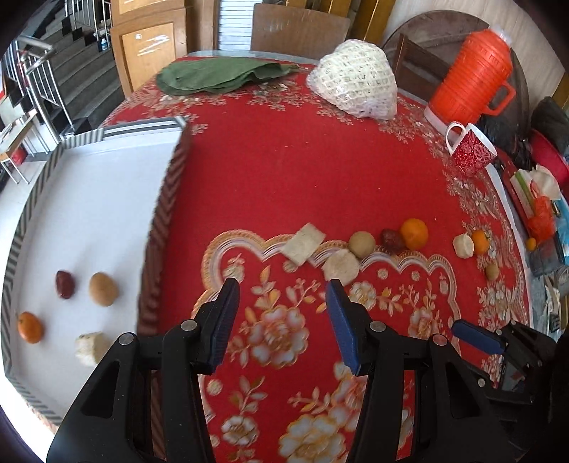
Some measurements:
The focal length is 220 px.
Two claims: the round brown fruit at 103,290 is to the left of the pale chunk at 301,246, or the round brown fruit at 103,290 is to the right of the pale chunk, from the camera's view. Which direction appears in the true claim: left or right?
left
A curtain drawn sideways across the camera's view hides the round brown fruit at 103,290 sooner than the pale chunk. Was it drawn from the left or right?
left
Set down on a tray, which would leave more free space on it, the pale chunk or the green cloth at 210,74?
the pale chunk
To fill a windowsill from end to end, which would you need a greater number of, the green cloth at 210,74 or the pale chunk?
the pale chunk
